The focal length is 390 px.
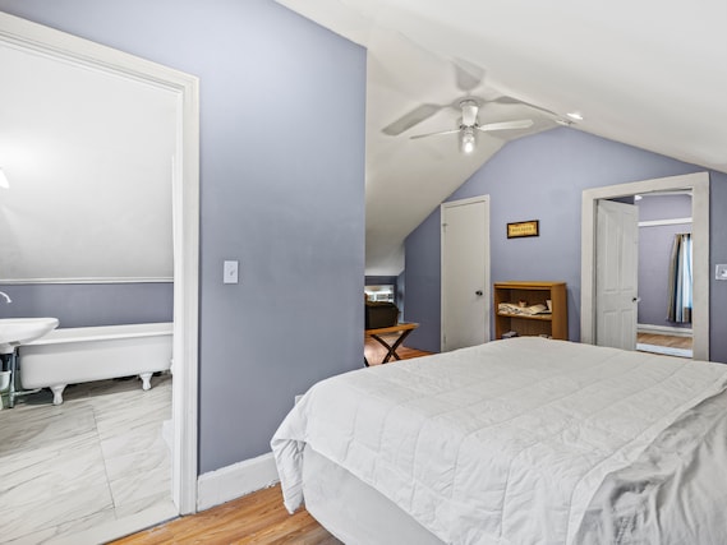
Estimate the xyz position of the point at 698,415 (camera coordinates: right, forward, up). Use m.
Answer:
(1.08, 1.22, -0.46)

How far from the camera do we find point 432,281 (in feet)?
18.1

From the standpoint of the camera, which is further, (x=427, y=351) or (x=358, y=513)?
(x=427, y=351)

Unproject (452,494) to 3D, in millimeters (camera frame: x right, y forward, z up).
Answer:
(256, 1103, -633)

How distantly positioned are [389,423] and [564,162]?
3.81 meters

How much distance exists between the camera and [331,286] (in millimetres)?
2461

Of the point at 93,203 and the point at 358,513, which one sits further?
the point at 93,203

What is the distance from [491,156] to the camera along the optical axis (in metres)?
4.73

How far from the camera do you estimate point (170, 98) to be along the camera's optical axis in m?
2.82

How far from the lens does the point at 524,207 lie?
14.5 ft

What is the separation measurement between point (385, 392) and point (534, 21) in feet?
4.87

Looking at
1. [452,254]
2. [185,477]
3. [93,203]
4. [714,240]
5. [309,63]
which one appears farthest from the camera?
[452,254]

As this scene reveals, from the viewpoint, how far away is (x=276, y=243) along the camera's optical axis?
2236mm

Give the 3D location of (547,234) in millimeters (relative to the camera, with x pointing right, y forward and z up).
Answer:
(2033, 4229, 424)

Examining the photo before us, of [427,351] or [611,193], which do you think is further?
[427,351]

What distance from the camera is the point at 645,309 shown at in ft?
23.1

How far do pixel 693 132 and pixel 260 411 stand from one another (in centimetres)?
288

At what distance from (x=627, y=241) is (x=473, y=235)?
1696 millimetres

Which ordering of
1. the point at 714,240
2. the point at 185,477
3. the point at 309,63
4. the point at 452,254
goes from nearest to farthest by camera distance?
the point at 185,477 → the point at 309,63 → the point at 714,240 → the point at 452,254

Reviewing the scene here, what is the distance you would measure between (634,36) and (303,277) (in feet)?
6.02

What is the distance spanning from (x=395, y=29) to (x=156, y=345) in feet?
11.2

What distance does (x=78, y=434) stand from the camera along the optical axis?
289 centimetres

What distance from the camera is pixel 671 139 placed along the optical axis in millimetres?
2508
